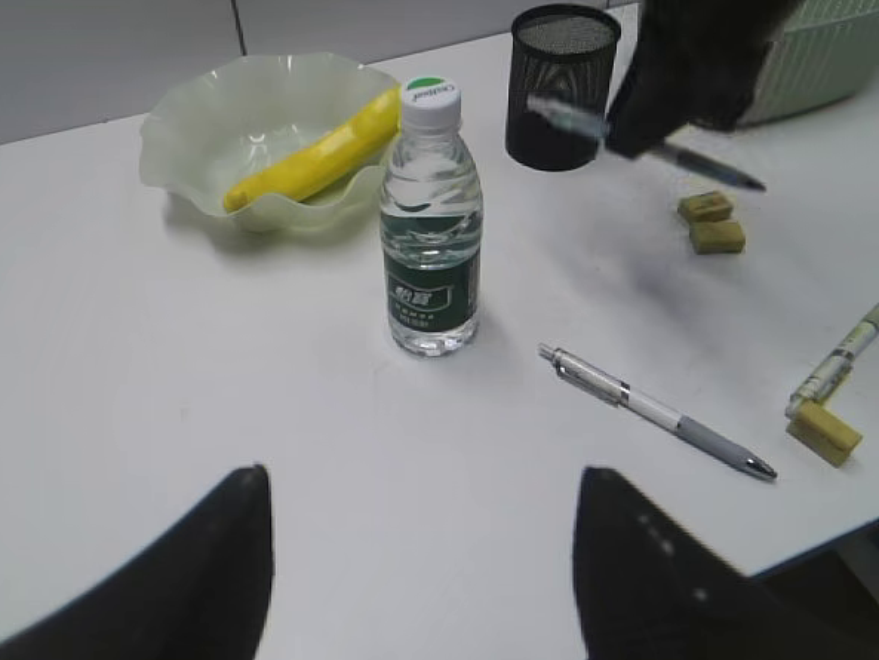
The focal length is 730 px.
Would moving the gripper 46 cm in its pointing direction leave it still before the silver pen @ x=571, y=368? No
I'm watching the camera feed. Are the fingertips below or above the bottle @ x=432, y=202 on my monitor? Below
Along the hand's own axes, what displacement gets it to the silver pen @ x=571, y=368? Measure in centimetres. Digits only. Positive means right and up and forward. (9.6, -11.1, 30.0)
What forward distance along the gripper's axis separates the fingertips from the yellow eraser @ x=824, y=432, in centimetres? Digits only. 24.4
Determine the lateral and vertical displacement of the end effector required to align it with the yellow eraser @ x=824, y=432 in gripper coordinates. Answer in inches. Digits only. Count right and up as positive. (8.6, -4.8)
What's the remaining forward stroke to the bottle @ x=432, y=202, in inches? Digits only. 10.6
